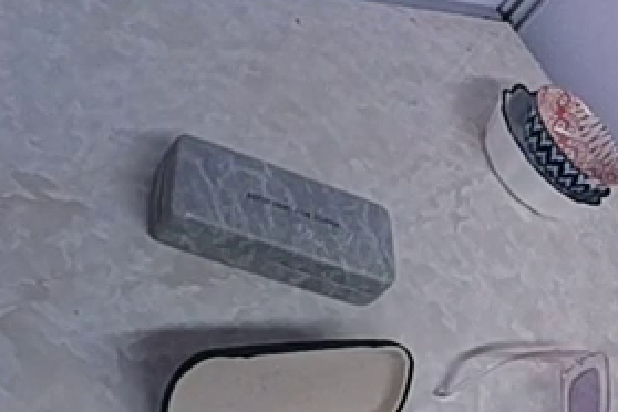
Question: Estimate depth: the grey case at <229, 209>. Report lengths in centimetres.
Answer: Approx. 46.9 cm

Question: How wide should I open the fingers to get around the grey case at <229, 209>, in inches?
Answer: Approx. 2.7 in

